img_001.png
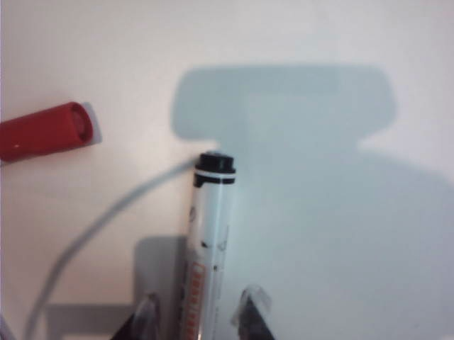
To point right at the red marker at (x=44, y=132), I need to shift 56 mm left and 34 mm up.
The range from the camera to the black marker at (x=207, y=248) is 115 mm.
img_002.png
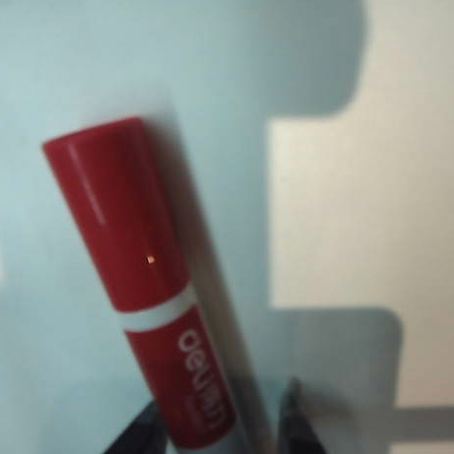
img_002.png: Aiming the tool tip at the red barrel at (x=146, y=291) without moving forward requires 11 mm left and 34 mm up.
